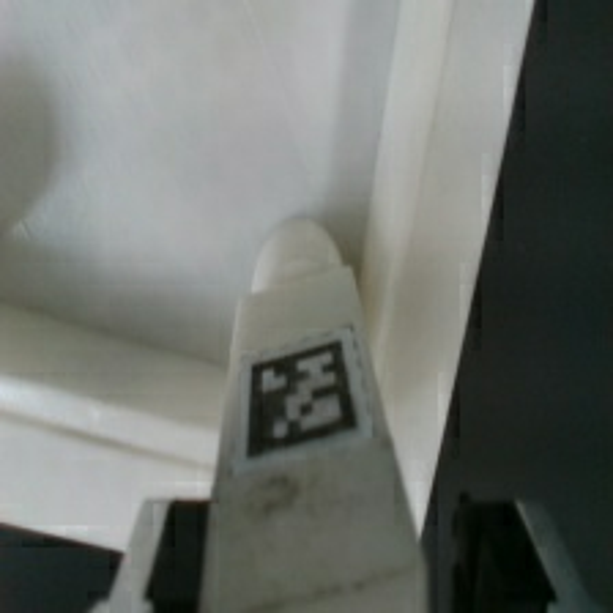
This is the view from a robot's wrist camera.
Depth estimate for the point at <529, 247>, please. 15.1 centimeters.
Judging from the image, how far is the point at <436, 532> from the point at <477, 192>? 8.9 centimeters.
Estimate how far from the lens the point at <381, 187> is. 13.1 centimeters.
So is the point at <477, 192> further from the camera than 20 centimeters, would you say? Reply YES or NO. NO.
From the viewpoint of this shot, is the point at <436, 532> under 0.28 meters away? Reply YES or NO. YES.
